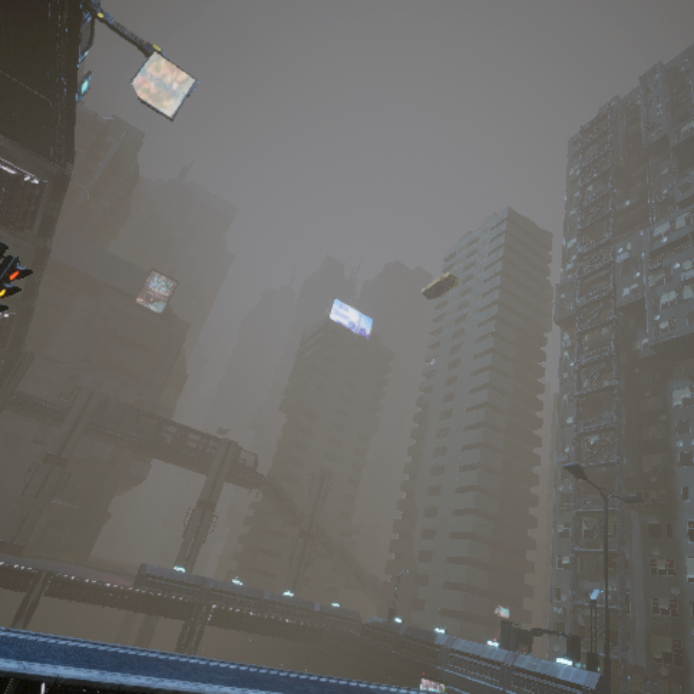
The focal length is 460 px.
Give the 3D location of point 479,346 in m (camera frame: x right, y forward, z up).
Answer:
(20.77, 70.04, -0.16)

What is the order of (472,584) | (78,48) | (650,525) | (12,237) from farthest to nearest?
1. (472,584)
2. (12,237)
3. (650,525)
4. (78,48)

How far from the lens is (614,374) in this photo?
43.9m

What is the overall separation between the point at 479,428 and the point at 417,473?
12.9 meters

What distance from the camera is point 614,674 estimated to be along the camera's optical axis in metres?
33.8

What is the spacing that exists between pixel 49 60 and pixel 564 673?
152ft

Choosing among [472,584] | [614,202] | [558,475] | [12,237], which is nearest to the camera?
[12,237]

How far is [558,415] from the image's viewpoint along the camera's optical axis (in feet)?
166

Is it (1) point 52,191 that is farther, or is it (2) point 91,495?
(2) point 91,495

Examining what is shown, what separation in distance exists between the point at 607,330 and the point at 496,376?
18910mm

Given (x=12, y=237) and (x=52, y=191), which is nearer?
(x=52, y=191)

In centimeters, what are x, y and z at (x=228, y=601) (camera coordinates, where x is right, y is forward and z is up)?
(-1125, 4306, -2463)

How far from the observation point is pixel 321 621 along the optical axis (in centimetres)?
4667

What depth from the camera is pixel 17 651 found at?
426 inches

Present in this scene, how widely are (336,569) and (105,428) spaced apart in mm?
43175

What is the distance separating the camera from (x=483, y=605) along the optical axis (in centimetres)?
5122

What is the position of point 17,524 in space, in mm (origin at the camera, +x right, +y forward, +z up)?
(-32432, 46499, -17808)

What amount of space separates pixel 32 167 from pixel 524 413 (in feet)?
203

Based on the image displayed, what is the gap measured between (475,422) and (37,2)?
5726 cm

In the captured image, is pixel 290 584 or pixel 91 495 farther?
pixel 91 495

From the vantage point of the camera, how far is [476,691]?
2843 centimetres

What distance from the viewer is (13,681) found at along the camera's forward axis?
11.9 meters

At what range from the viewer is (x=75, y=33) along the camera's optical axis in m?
27.7
